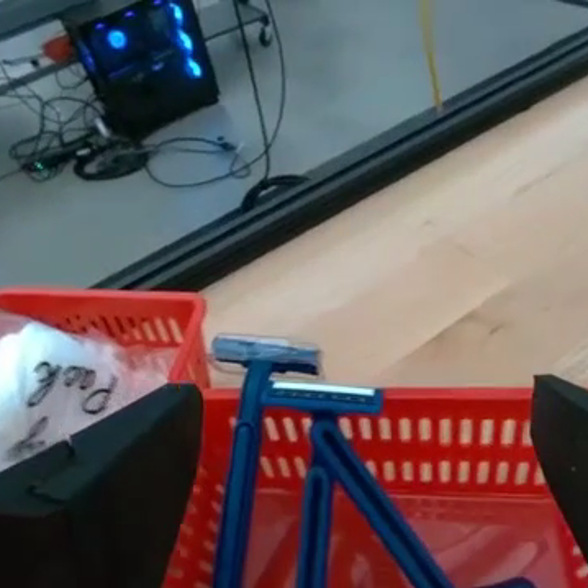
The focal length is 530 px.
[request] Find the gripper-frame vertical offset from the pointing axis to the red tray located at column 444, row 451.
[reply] You'd move 2.4in down.
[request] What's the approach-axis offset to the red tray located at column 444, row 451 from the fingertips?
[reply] Around 2.5in forward.
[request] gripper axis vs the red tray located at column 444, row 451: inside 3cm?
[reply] no
